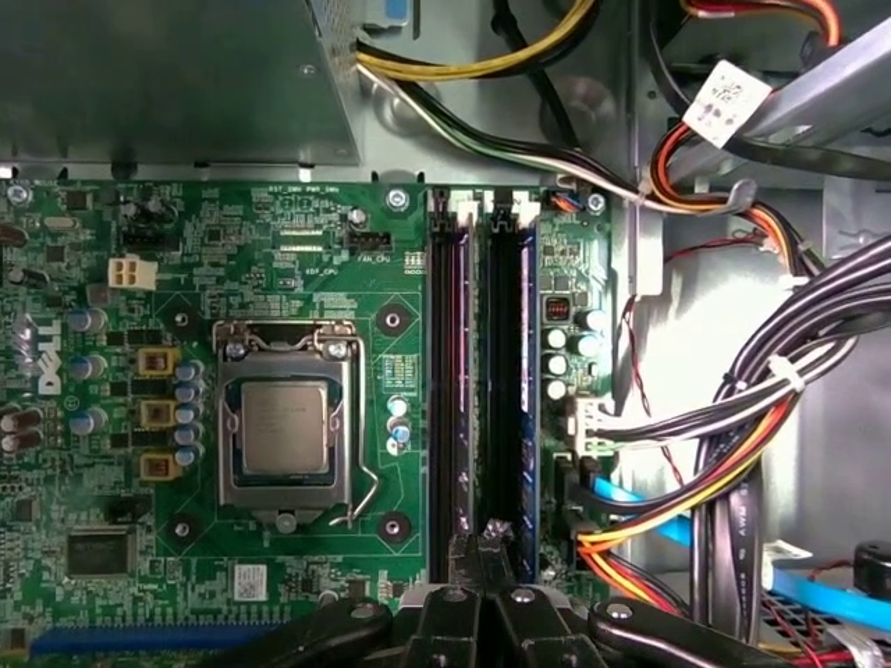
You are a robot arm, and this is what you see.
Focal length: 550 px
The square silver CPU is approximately 30 mm in width.
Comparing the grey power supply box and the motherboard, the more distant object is the motherboard.
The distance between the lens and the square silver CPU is 193 mm.
